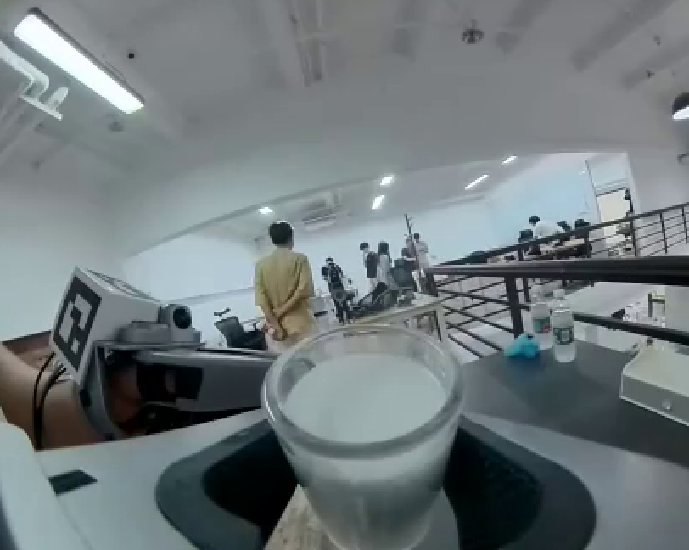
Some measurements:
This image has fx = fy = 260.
**Can you tell how far the spot at (302, 119) is from the camera, in metres? Number only.**
2.70

**So how far away from us is the spot at (245, 145) in this picture, in metres? Number only.**
2.72

**Is the gap between the camera and the spot at (324, 65) smaller than 1m? (yes/no)**
No.

**Guess how far the spot at (224, 168) is from the lens. Use metres. Number only.**
2.74

**Find the real distance, not the image one, between the spot at (302, 119) and the spot at (362, 124). Use metres. Number only.**
0.67

**What's the distance to the spot at (409, 160) from the camera position, in metres? Number only.**
2.84

